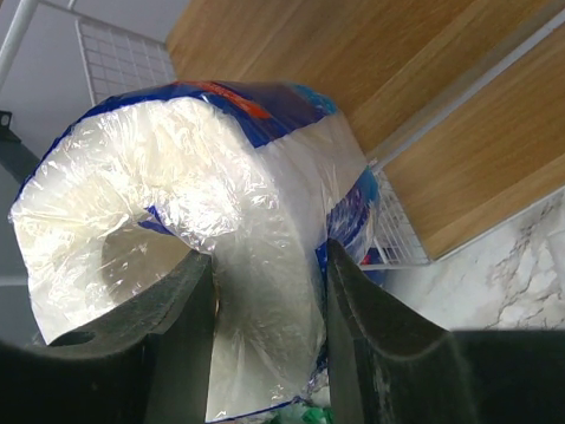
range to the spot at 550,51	37.2cm
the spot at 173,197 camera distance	12.5cm
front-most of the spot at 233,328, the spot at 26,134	the spot at 233,328
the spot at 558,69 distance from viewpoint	36.8cm
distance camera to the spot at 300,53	24.9cm
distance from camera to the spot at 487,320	41.8cm
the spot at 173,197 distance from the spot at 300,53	15.4cm
